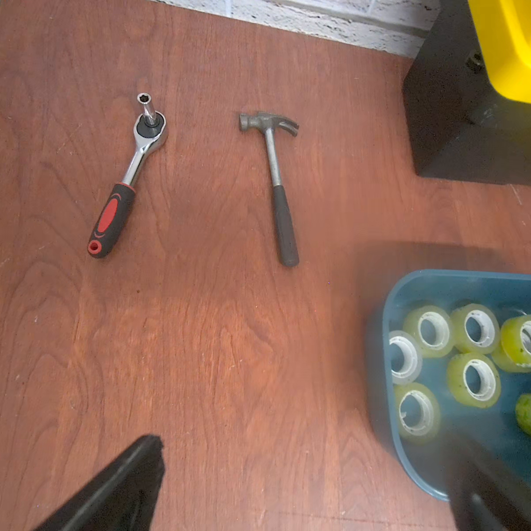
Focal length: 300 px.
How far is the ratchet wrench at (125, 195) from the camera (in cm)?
27.9
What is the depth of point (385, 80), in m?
0.409
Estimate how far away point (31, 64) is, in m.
0.309
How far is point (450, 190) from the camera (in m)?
0.380
